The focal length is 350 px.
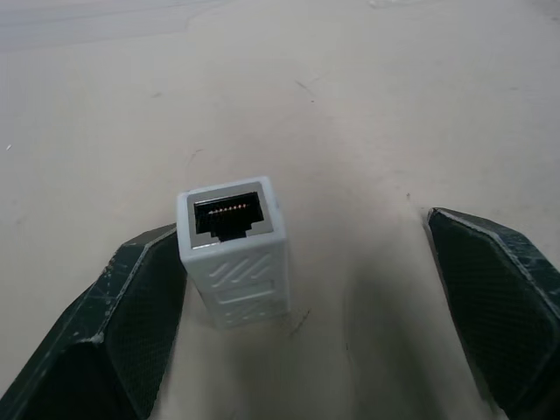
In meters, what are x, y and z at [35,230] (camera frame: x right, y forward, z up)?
(-0.079, 0.110, -0.006)

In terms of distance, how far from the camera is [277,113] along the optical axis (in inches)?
5.57

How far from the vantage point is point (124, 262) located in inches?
2.85

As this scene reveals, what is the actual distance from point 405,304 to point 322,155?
0.196ft

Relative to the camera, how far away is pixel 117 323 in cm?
6.1

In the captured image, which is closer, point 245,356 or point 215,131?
point 245,356

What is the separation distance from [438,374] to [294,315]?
0.037 meters

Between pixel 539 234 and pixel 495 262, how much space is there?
0.143ft

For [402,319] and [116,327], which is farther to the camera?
[402,319]

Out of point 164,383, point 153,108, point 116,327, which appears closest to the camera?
point 116,327

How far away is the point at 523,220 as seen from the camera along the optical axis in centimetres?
10.2

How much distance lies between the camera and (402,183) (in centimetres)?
11.5

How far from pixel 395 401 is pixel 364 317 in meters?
0.020

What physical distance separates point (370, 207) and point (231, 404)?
68 mm

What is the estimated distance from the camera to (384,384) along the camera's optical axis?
3.12 inches

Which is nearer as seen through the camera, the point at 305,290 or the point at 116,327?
the point at 116,327

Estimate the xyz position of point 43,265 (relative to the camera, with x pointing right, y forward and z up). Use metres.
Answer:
(-0.070, 0.101, -0.016)

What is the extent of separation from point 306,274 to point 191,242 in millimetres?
39

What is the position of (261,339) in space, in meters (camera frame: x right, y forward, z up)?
(-0.005, 0.088, -0.033)

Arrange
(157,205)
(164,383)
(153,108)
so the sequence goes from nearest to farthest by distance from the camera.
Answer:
(164,383) → (157,205) → (153,108)

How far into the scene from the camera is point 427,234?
0.340 ft

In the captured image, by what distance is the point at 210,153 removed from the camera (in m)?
0.128

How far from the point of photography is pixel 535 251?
0.220 feet
